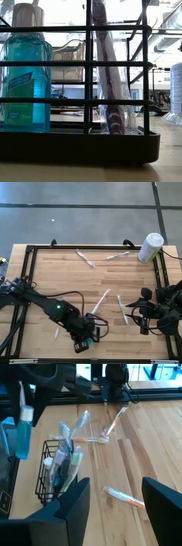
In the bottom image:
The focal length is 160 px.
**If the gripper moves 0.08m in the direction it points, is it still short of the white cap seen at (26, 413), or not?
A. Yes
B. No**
A

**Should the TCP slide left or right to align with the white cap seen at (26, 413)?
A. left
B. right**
A

